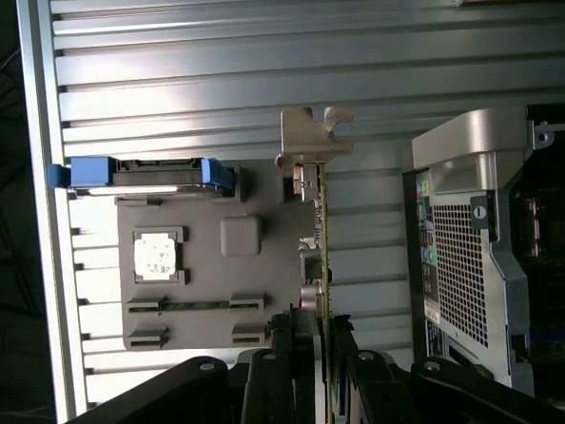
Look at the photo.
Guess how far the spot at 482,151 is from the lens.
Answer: about 255 mm
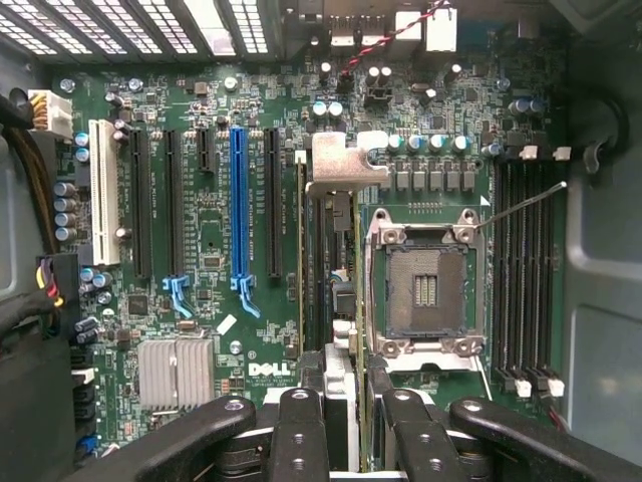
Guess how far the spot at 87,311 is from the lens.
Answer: about 249 mm
